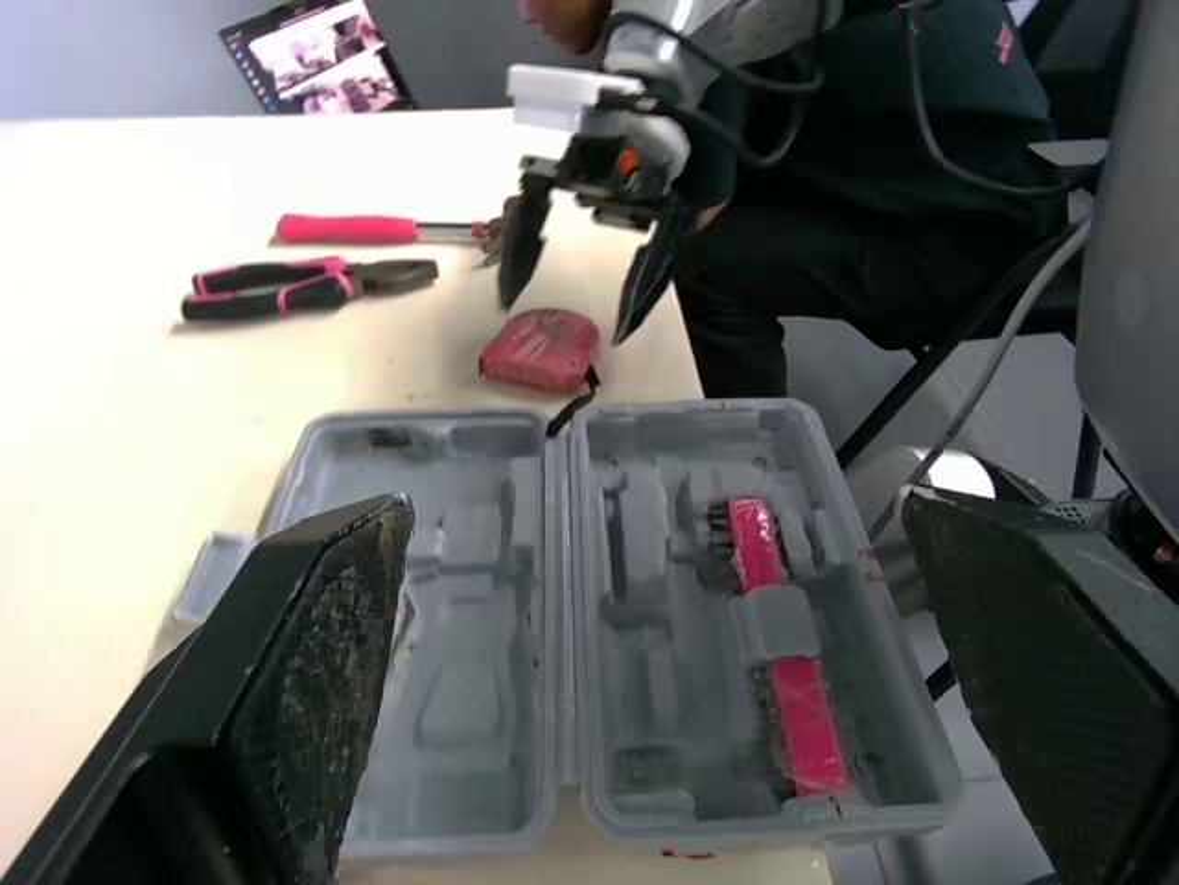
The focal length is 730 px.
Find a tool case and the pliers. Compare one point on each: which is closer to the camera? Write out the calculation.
Tool case: at (575, 644), depth ≈ 25.6 cm
Pliers: at (251, 290), depth ≈ 45.0 cm
Depths: 25.6 < 45.0
Closer to the camera: tool case
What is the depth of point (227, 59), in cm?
98.6
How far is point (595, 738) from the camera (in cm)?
22.8
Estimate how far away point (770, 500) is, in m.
0.312
